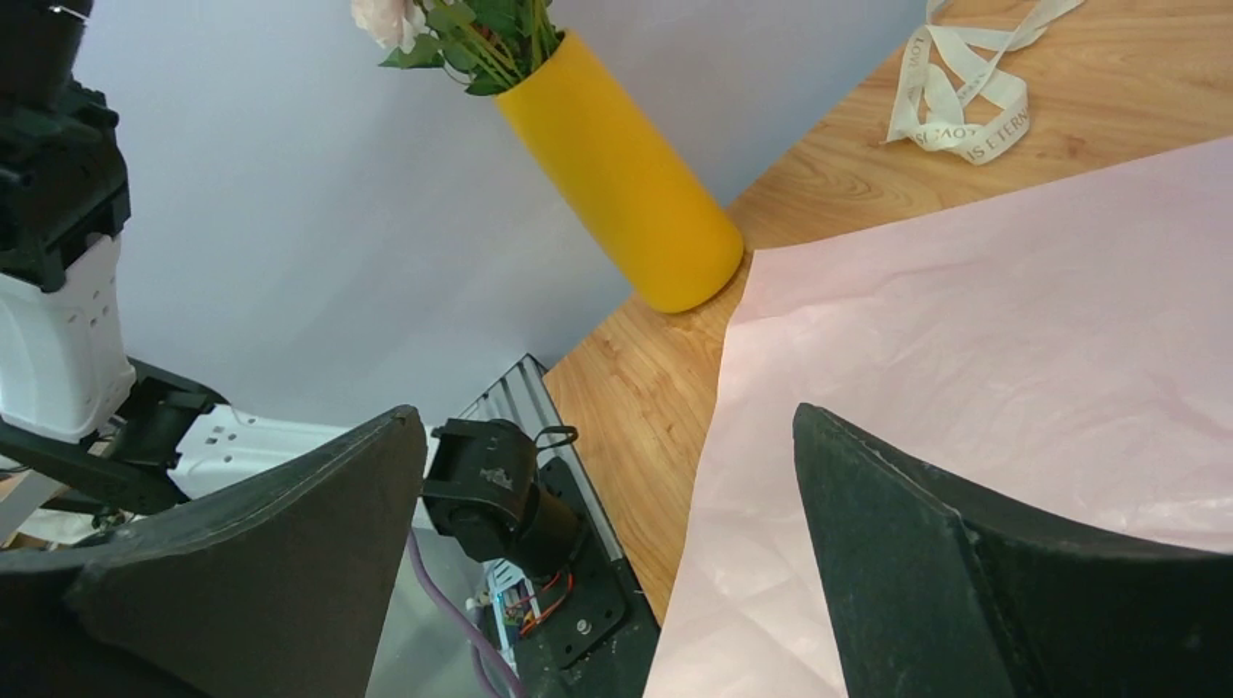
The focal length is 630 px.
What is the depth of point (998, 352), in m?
0.399
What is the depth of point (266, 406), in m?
0.718
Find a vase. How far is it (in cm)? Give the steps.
Position in the image: (653, 217)
Edge pixels: (535, 73), (714, 293)
Size in the image = √((714 − 535)² + (293 − 73)²) = 284 px
Actual size ≈ 26.0 cm
Distance = focal length × actual size / size in the image = 630 × 26.0 / 284 = 57.7 cm
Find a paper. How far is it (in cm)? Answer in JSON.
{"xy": [1003, 327], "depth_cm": 40.6}
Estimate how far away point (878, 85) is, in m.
0.679
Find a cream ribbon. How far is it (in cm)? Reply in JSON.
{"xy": [977, 141], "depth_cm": 49.9}
